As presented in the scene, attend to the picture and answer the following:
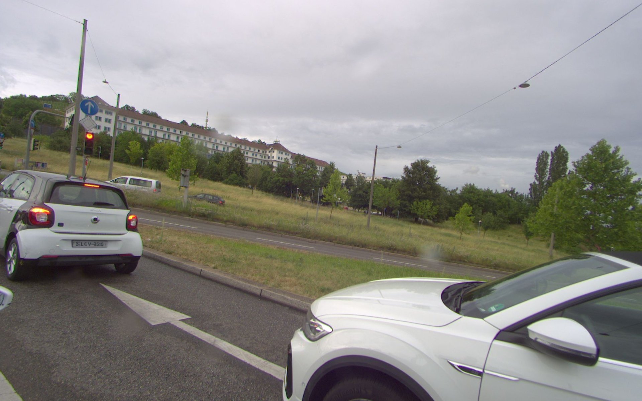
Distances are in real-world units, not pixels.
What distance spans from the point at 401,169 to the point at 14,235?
7814cm

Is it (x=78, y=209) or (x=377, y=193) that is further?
(x=377, y=193)

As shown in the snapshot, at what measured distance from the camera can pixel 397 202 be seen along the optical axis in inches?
2644

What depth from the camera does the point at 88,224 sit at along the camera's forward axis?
491 cm

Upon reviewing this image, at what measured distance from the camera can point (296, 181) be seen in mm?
79045

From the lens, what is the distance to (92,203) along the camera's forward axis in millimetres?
5979

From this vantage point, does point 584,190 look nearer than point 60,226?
No

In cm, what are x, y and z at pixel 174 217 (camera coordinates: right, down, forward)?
(-899, 43, 2005)

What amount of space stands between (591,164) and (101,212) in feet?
108

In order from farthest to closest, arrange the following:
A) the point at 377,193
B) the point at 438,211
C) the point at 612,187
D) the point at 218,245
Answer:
the point at 438,211 → the point at 377,193 → the point at 612,187 → the point at 218,245

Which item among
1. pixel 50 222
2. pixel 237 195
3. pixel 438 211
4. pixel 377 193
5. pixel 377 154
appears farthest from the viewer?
pixel 438 211

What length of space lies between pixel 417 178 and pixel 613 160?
161 feet

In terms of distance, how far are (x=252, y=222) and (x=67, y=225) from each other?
1600 centimetres

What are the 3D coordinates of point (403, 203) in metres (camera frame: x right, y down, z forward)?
(18.39, -1.25, 74.71)

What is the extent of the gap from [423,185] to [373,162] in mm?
36513

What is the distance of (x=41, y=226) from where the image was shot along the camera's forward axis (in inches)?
178

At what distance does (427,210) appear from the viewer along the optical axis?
7371cm

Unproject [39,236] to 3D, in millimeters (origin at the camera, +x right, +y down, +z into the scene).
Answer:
(-3848, 352, 4496)

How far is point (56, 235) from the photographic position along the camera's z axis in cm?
461

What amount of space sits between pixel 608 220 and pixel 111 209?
101 ft

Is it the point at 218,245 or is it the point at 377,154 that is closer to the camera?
the point at 218,245

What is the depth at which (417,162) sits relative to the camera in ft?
252

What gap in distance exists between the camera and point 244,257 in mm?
8774
